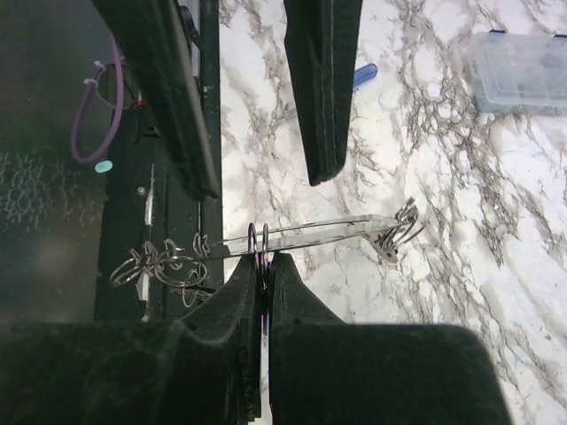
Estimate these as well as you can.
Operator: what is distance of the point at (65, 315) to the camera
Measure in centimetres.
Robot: 40.9 centimetres.
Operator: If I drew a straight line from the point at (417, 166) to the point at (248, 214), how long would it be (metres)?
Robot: 0.263 metres.
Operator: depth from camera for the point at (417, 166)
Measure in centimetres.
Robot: 52.0 centimetres.
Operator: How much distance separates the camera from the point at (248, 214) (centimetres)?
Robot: 47.3 centimetres.
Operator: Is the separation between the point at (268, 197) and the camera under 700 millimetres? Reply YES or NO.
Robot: YES.
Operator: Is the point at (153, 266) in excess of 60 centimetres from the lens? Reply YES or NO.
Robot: NO.
